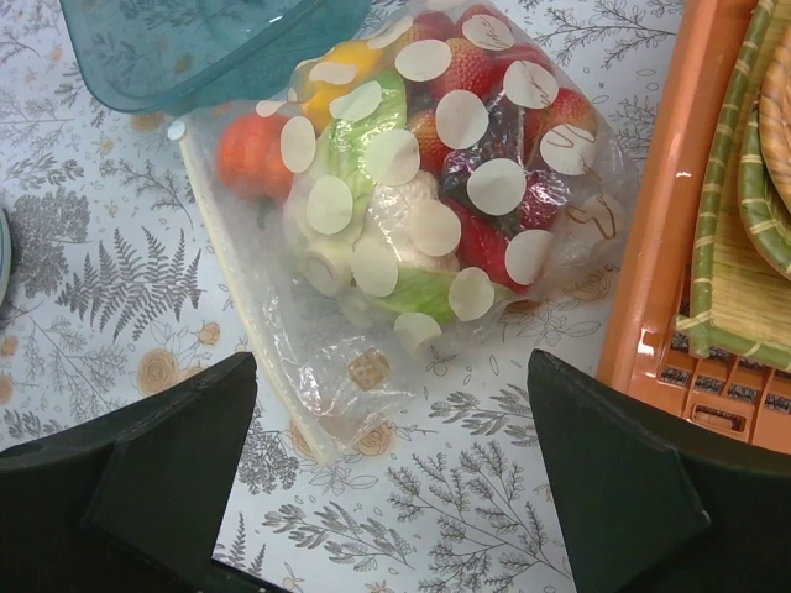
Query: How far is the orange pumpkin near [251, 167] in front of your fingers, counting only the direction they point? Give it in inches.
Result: 6.9 inches
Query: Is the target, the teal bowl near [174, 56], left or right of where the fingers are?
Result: left
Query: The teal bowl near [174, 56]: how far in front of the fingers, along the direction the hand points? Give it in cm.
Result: 37.4 centimeters
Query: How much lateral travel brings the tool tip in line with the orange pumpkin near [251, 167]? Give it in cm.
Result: left 8.9 centimeters
